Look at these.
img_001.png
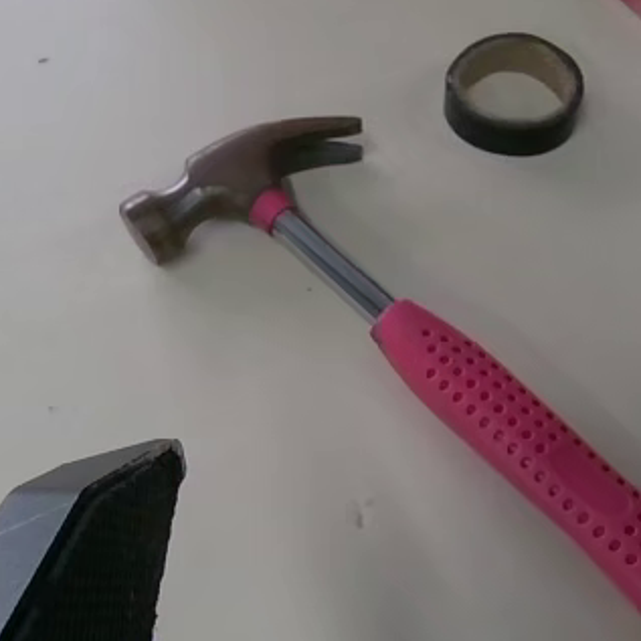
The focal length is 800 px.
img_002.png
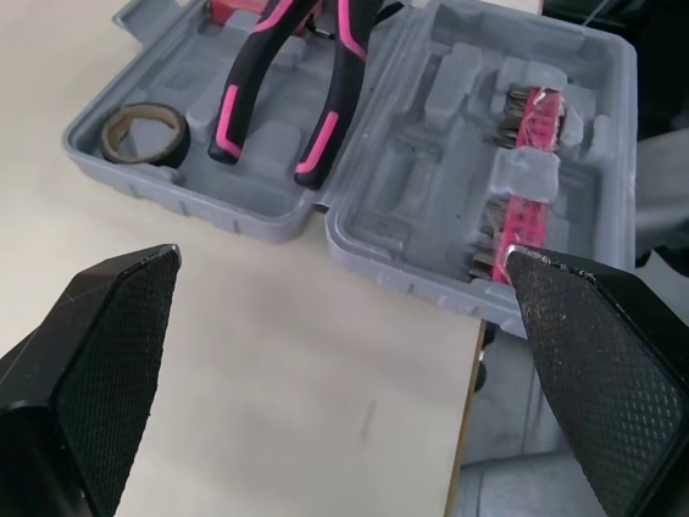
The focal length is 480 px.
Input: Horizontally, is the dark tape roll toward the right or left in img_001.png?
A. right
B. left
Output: A
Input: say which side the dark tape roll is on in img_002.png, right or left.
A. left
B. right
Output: A
